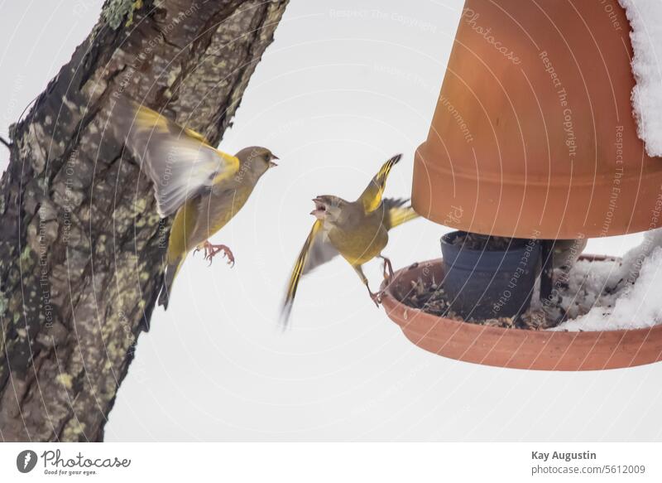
Judge whether the black plastic pot lies more than 50 cm away from the camera. Answer yes or no.

yes

Distance from the black plastic pot at (489, 277) to the point at (100, 59)?

37.6 cm

What's the distance to the point at (100, 59) from the camera position?

116.1 cm

Identify whichever of the point at (99, 234) and the point at (487, 210) lies farther from the camera.

the point at (99, 234)

How far apart, point to point, are the point at (49, 288) and the point at (487, 210)?

41.4 cm

How far from the camera would you say the point at (49, 288) is?

121.0 cm

